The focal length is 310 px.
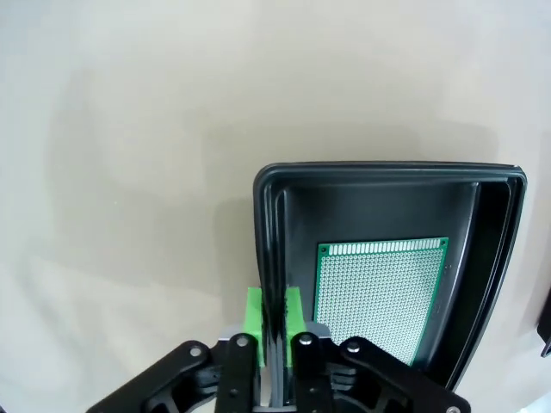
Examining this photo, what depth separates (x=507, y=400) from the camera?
27.1 cm

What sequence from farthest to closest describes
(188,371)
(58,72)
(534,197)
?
(534,197) > (58,72) > (188,371)

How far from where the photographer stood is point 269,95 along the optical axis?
0.418 feet

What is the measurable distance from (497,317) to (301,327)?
0.199 m

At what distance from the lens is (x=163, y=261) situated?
0.144m

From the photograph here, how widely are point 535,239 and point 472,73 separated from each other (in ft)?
0.476

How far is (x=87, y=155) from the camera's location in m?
0.123

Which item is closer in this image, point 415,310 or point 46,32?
point 46,32

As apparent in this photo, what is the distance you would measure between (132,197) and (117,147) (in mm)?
24

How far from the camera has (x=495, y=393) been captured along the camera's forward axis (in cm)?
25.0

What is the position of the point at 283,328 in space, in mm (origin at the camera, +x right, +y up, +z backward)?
(6, -53, -135)

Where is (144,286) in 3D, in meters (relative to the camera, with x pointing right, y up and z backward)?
(-0.064, -0.037, -0.146)

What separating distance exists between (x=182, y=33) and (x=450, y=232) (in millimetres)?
171

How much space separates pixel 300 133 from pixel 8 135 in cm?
14.6

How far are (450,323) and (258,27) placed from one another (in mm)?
205

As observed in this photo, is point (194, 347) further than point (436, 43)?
No

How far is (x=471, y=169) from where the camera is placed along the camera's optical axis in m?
0.120

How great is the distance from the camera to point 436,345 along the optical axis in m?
0.183

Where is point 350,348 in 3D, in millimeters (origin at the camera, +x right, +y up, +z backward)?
(28, -47, -98)

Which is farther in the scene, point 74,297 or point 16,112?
point 74,297

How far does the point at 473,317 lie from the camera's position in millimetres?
155

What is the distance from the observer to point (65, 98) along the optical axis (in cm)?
11.4

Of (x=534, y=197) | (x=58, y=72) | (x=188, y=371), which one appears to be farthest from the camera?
(x=534, y=197)
